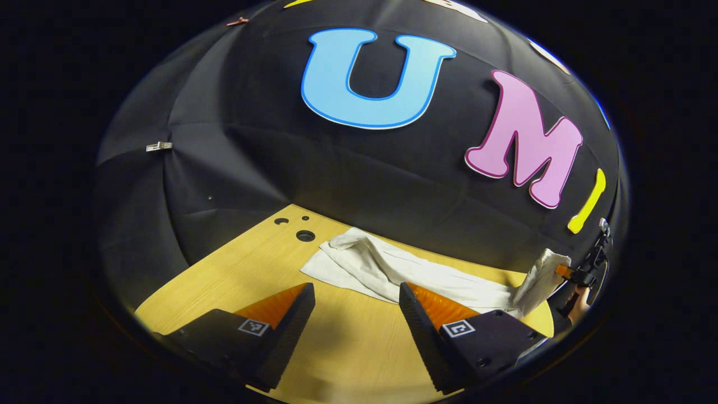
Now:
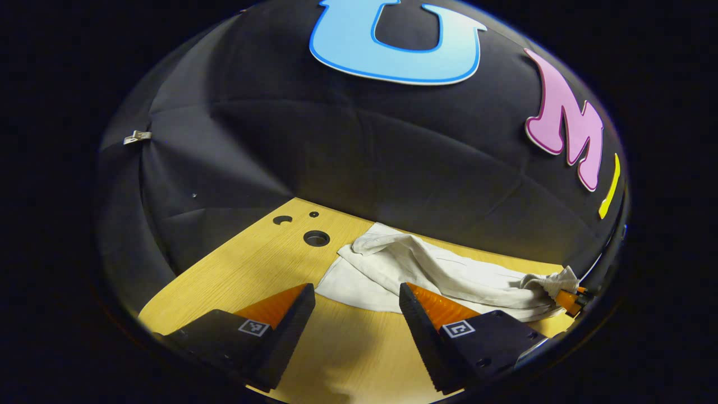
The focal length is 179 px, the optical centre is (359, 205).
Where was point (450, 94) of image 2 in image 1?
[402, 133]
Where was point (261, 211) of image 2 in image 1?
[264, 213]
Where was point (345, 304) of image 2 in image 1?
[319, 281]
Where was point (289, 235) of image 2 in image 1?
[285, 233]
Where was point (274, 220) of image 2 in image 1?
[274, 221]
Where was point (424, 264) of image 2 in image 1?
[377, 259]
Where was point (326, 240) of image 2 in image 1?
[312, 237]
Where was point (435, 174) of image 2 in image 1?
[391, 193]
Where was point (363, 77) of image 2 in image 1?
[337, 123]
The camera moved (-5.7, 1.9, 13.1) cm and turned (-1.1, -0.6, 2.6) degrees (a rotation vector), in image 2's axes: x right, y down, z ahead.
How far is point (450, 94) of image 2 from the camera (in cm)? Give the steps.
Match in image 1: (402, 133)
Lens distortion: too large to triangulate
Depth by eye ≈ 19.5 cm
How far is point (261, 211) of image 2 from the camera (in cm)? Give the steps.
Match in image 1: (264, 213)
Lens distortion: too large to triangulate
Depth by eye ≈ 44.2 cm
